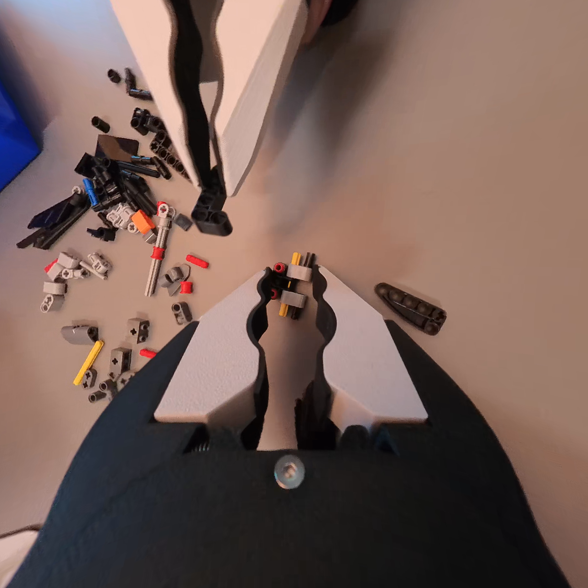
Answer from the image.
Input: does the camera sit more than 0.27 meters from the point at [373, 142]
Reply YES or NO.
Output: NO
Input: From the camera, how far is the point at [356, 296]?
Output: 0.107 meters
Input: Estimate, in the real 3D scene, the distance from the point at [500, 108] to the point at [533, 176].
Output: 0.040 meters
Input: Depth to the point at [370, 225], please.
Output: 0.148 meters
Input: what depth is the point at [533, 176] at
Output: 0.132 meters
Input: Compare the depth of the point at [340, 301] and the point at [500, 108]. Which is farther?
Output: the point at [500, 108]
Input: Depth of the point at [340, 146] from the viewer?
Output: 0.151 meters
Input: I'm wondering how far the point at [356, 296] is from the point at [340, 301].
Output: 0.008 meters
